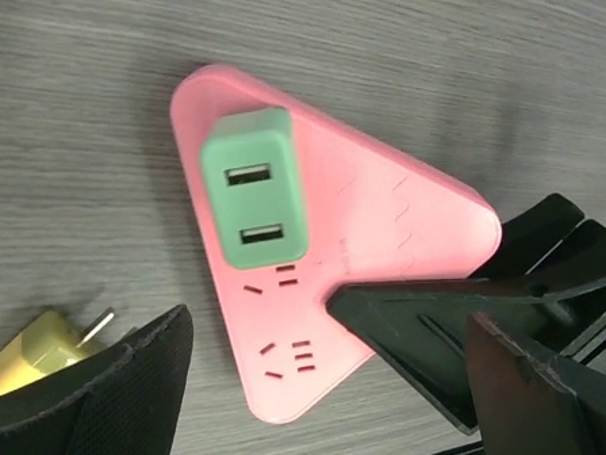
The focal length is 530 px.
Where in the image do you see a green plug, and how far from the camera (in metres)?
(254, 187), 0.147 metres

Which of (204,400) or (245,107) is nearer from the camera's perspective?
(245,107)

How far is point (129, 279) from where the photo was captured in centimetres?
22.2

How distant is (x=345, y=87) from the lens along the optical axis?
24.4cm

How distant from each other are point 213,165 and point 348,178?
0.06m

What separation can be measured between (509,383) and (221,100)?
0.409ft

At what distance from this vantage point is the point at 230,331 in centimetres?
21.2

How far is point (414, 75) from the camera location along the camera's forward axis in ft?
0.85

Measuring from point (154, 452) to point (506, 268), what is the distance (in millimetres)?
184

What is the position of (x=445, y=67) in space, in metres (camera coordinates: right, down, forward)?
(0.072, -0.081, 0.266)

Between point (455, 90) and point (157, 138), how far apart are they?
15.2cm

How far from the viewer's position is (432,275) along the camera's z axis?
0.21 meters

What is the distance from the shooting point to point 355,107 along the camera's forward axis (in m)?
0.25

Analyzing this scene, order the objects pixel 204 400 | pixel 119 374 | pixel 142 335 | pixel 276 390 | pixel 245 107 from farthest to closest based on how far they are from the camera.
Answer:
pixel 204 400 > pixel 276 390 > pixel 245 107 > pixel 142 335 > pixel 119 374

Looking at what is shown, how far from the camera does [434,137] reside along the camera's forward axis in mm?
274

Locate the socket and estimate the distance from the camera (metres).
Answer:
[357, 249], 0.202 metres

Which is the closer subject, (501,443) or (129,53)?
(501,443)

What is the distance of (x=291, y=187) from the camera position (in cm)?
14.8

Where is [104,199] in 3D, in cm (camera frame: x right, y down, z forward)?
(-7.6, -1.0, 21.0)
